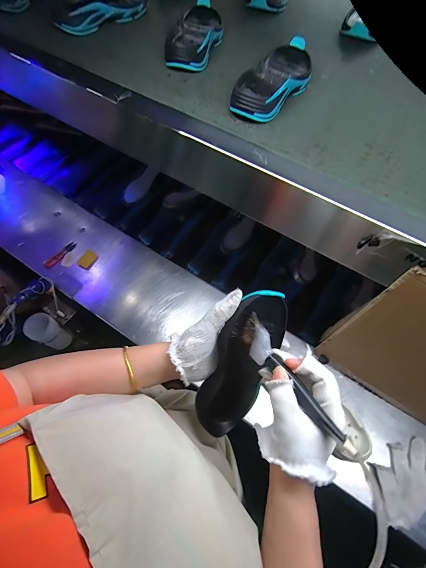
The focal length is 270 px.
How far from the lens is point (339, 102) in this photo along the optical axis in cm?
44.5

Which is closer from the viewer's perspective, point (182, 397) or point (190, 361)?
point (190, 361)

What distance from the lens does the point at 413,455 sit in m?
0.584

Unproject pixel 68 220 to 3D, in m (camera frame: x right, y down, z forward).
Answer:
(-0.454, -0.199, 0.855)

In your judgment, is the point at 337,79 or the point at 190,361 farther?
the point at 337,79

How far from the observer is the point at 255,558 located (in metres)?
0.230

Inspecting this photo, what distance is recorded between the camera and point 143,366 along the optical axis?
1.137ft

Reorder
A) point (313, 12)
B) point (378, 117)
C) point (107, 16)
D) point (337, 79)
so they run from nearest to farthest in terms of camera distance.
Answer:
point (378, 117) → point (337, 79) → point (107, 16) → point (313, 12)

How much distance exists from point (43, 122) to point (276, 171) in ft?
3.542

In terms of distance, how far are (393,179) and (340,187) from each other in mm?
78

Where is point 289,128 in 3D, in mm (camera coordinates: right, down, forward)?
(115, -233, 406)

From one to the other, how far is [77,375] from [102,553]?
204 millimetres

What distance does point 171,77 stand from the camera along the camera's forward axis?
46.8 cm

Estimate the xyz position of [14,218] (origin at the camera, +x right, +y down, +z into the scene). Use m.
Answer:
(-0.645, -0.214, 0.880)

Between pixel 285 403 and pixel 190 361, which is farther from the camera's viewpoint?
pixel 190 361

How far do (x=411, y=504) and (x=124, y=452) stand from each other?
2.071ft

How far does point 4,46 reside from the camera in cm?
65.4

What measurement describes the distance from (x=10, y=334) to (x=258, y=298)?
2.235ft

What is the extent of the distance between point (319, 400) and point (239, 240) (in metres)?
0.612

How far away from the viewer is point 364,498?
0.573 metres

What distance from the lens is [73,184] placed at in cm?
101.9

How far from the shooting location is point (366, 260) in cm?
73.4

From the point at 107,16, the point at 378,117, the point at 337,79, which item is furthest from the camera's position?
the point at 107,16
